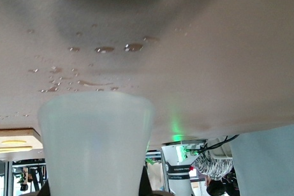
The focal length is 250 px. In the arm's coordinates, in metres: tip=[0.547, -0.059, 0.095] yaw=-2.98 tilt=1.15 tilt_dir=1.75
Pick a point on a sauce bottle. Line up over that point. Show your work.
Sauce bottle: at (95, 149)
Going straight down, the gripper lands at: (95, 40)
Gap right in the image: about 0.002 m
Gap up in the image: about 0.040 m, ignoring height (the point only appears below the landing spot because of the viewpoint)
Image right, in the arm's axes = (cos(yaw), sin(yaw)) = (cos(-2.98), sin(-2.98)) = (-0.987, -0.161)
Image up, in the arm's axes = (-sin(yaw), cos(yaw)) = (0.161, -0.987)
Move = gap right * image right + gap up * image up = 0.002 * (-0.987, -0.161) + 0.040 * (0.161, -0.987) = (0.004, -0.040) m
Goal = tip + move = (0.547, -0.059) + (0.004, -0.040) = (0.551, -0.099) m
Length of the move = sqrt(0.004^2 + (-0.040)^2) = 0.040 m
Lined up already (within 0.02 m)? 0.040 >= 0.02, so no
